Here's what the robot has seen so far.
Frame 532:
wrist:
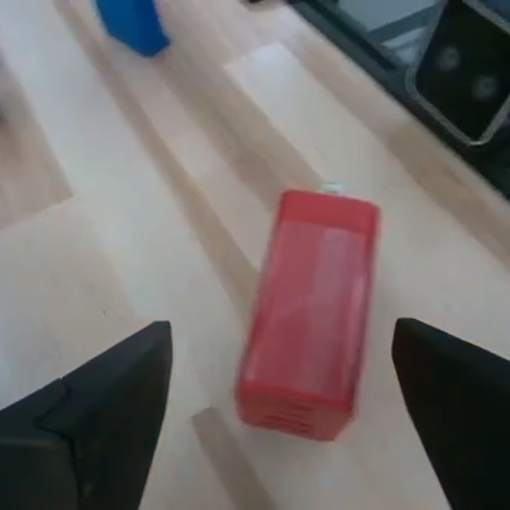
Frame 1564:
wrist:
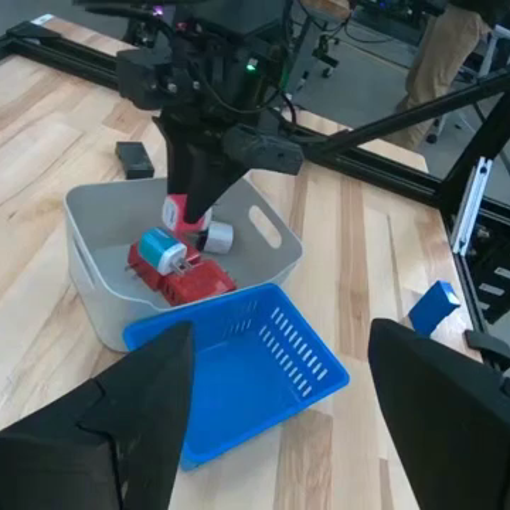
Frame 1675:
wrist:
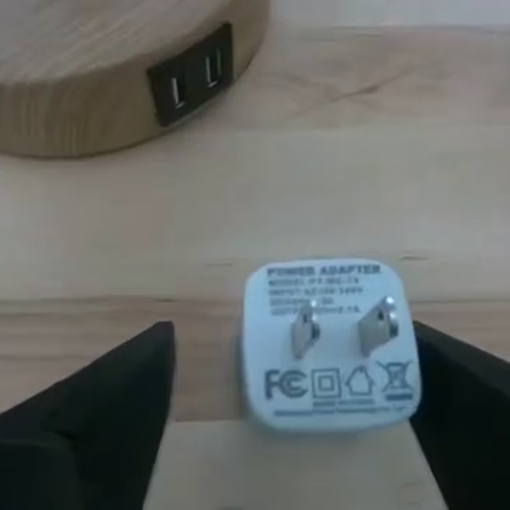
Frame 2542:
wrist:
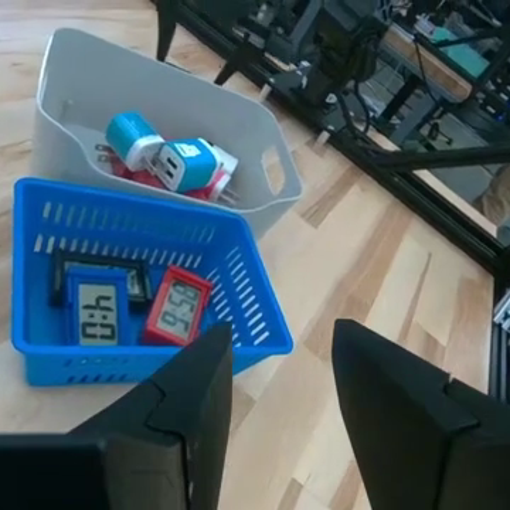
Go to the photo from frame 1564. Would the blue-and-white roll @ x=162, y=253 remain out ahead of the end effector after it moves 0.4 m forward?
No.
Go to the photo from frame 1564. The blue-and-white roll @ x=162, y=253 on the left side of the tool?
Yes.
